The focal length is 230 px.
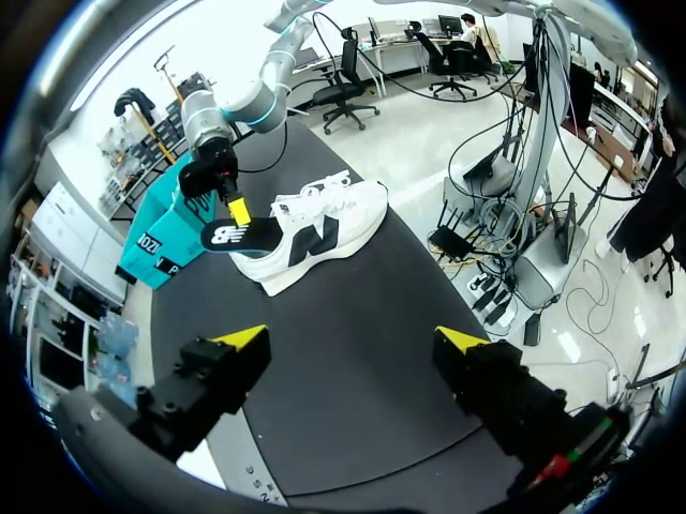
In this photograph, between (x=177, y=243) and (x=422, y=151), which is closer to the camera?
(x=177, y=243)

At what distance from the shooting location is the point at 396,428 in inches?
8.93

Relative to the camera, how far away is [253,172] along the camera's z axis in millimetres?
654

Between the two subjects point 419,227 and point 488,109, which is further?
point 488,109

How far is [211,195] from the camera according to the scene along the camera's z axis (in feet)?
2.05

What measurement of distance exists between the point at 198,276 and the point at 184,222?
0.14 meters

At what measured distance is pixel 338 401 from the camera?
0.877 ft

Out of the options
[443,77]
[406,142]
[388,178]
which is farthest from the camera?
[443,77]

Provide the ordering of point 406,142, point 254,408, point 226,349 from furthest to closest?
point 406,142, point 254,408, point 226,349

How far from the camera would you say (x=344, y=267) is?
38.1cm

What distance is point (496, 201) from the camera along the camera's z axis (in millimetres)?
855

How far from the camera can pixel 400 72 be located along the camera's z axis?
2900 mm

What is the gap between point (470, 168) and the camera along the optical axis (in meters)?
0.99

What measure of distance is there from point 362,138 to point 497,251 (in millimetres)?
1649

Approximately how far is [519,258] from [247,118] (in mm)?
1023

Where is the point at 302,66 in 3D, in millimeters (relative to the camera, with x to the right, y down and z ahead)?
(-549, -2256, 2026)

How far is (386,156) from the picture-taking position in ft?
5.75

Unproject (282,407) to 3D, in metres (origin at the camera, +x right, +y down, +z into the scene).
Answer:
(-0.100, 0.238, 0.275)

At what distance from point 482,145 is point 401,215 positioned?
3.755ft

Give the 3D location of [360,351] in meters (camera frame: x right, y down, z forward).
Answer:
(0.018, 0.142, 0.300)

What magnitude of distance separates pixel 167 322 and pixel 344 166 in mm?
614

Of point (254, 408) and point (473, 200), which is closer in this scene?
point (254, 408)
